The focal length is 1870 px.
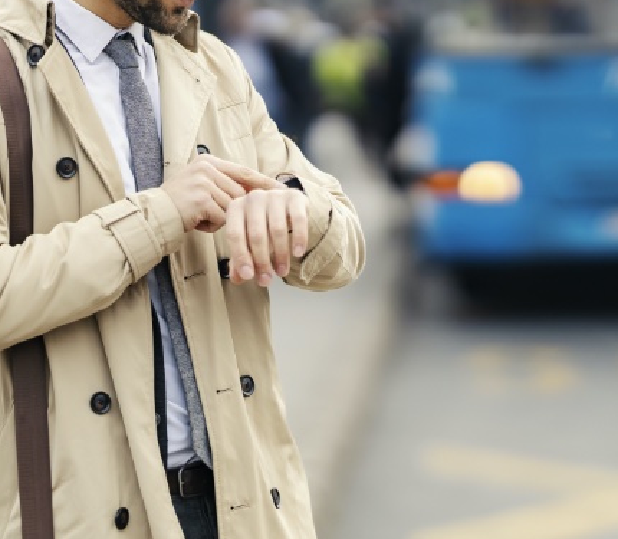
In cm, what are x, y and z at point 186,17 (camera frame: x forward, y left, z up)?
(234, 15, 32)

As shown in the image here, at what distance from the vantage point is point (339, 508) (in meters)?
6.74

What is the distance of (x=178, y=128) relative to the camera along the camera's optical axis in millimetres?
2330

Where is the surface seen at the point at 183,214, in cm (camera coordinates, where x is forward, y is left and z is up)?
(218, 15, 6)

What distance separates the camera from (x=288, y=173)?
2.44 m

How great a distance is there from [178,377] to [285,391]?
5641mm

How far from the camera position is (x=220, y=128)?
7.91 feet

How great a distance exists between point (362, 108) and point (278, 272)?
49.3 ft

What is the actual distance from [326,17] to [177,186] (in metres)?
37.7

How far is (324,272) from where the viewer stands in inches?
94.1

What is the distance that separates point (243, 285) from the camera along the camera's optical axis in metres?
2.39

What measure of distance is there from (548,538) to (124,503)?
4.22 meters

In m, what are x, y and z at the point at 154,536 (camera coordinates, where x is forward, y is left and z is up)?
(2.23, 0.18, -0.32)

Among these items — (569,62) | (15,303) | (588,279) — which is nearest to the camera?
(15,303)

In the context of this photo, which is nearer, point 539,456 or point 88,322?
point 88,322

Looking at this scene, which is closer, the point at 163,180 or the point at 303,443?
the point at 163,180

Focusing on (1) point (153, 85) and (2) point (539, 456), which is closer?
(1) point (153, 85)

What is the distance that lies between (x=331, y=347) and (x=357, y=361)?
18.4 inches

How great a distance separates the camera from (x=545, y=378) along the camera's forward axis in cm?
922

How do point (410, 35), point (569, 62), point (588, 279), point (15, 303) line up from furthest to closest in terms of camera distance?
point (410, 35), point (588, 279), point (569, 62), point (15, 303)

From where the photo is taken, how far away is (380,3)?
17.8 m

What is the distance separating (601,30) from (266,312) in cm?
825

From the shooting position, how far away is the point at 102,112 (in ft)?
7.60
